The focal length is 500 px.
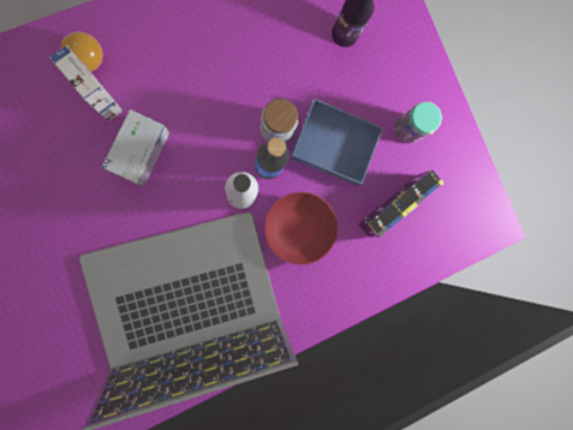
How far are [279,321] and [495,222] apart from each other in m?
0.552

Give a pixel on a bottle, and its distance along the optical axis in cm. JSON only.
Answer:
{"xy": [242, 187], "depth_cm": 84.5}

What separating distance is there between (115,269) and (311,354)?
876 mm

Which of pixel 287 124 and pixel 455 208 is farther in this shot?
pixel 455 208

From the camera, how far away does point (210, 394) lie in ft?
3.444

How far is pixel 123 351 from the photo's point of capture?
1025mm

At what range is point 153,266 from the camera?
1.039m

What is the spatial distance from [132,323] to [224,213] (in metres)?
0.292

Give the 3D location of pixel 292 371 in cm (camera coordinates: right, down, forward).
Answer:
(2.0, 51.5, 161.4)

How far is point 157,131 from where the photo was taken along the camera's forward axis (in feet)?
3.254

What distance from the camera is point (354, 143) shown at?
3.615 ft

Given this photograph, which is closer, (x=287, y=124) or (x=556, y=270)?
(x=287, y=124)

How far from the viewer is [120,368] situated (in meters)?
1.006

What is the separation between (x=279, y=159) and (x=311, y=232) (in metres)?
0.234

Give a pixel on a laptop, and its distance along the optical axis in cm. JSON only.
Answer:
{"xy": [183, 317], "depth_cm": 103.9}

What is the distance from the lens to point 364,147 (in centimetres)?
110.4

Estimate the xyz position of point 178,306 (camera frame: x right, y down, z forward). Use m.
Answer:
(-0.223, 0.191, 1.040)

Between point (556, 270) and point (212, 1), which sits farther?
point (556, 270)

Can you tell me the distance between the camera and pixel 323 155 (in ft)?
3.588

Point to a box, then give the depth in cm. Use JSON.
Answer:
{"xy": [136, 148], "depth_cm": 98.6}

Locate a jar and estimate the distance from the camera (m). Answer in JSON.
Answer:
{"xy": [417, 123], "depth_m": 0.997}
